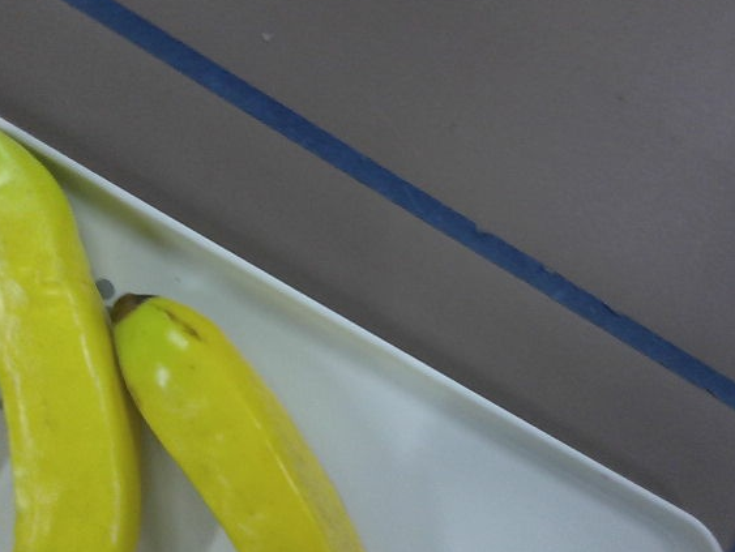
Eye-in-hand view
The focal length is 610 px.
<question>How far off is the surface at (675, 193) from whoever took this picture in m?</question>
<answer>0.282</answer>
<question>Estimate, in the real 3D scene, the distance from the surface at (154, 449) to the plate located at (454, 460). Give it in m.</question>
<answer>0.112</answer>
<question>Which is at a greater distance from the camera, the surface at (488, 351) or the surface at (154, 449)?</question>
<answer>surface at (488, 351)</answer>
<question>What distance separates the surface at (351, 199) from the camera in m?</question>
<answer>0.246</answer>
<question>For this image, determine the depth of the surface at (670, 418). Give it in m.</question>
<answer>0.269</answer>
<question>please estimate depth for the plate located at (454, 460)
Give it in m.</question>
<answer>0.239</answer>
<question>Let me know the depth of the surface at (473, 543). Give it in m.</question>
<answer>0.236</answer>
